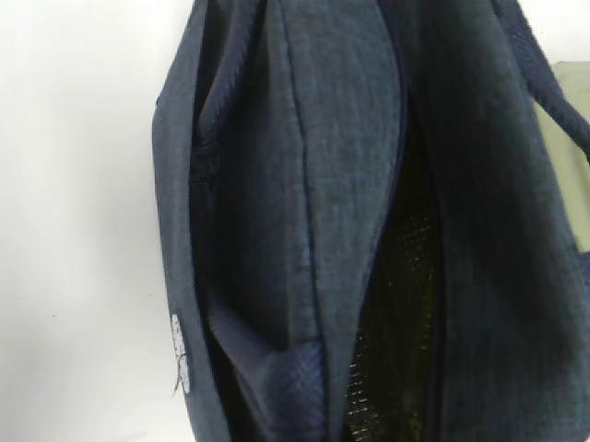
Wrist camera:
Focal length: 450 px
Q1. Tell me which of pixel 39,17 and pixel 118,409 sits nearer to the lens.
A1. pixel 118,409

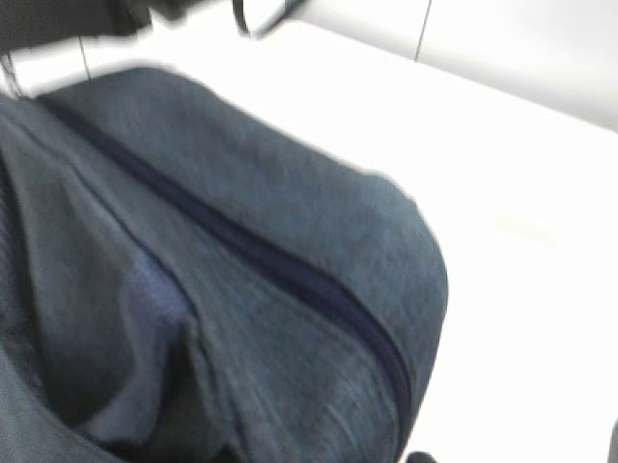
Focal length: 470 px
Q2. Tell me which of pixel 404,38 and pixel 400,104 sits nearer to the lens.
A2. pixel 400,104

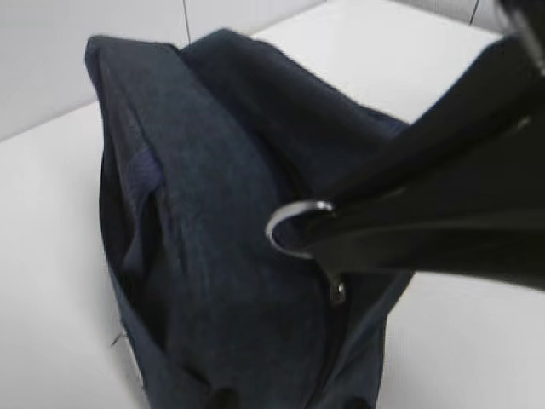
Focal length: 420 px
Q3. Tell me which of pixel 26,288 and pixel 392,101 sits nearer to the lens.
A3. pixel 26,288

